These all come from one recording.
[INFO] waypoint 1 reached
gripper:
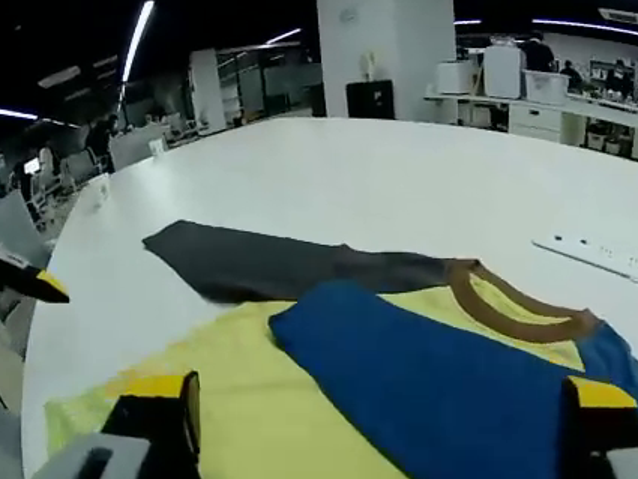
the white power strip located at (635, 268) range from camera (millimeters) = 211
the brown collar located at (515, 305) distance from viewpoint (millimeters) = 216
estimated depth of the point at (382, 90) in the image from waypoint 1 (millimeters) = 2324
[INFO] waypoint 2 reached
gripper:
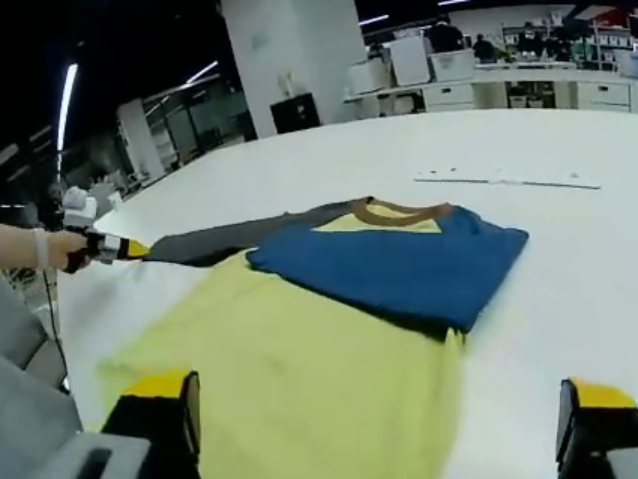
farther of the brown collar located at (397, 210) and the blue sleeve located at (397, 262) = brown collar
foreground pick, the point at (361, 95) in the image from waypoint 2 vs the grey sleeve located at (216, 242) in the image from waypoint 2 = grey sleeve located at (216, 242) in the image from waypoint 2
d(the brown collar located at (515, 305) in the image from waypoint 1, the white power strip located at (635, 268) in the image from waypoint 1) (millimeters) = 180
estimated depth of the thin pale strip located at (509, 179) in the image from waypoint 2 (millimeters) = 393
